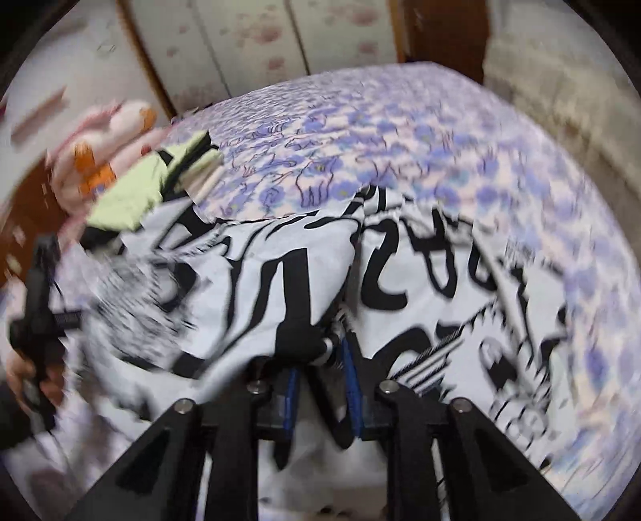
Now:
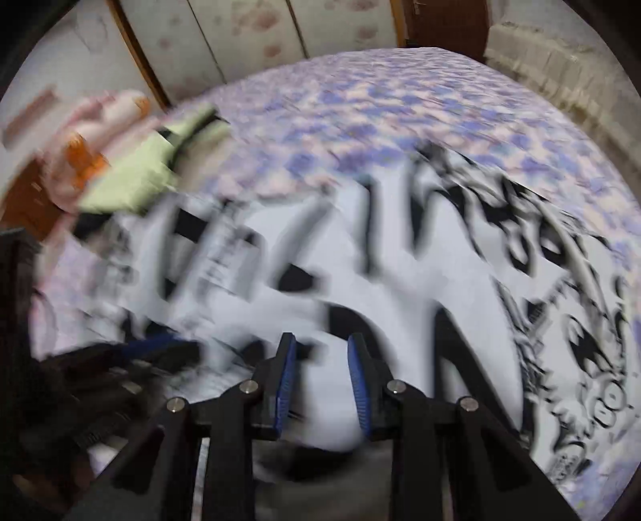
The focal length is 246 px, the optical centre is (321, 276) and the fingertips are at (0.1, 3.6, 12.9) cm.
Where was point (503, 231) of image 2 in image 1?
[427, 259]
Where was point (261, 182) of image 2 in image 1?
[236, 210]
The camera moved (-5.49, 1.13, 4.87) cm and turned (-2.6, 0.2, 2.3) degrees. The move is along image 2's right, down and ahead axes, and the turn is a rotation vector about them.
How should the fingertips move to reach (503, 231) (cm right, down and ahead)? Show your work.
In image 1: (427, 259)
Lens distortion: too large to triangulate
Depth by eye ≈ 16.4 cm
Right of the camera ≈ 15.4 cm
Down from the camera ≈ -3.9 cm
Offset = (right, down, depth) - fingertips = (15.4, -3.9, 16.4) - (0.1, 3.6, 12.9) = (15.3, -7.5, 3.5) cm
Between the fingers? no
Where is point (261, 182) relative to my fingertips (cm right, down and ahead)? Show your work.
In image 1: (236, 210)
Lens distortion: too large to triangulate
Depth by eye ≈ 29.2 cm
Right of the camera ≈ -7.8 cm
Down from the camera ≈ -12.1 cm
Offset = (right, down, depth) - fingertips = (-7.8, -12.1, 29.2) - (0.1, 3.6, 12.9) = (-7.9, -15.7, 16.3) cm
Between the fingers? no
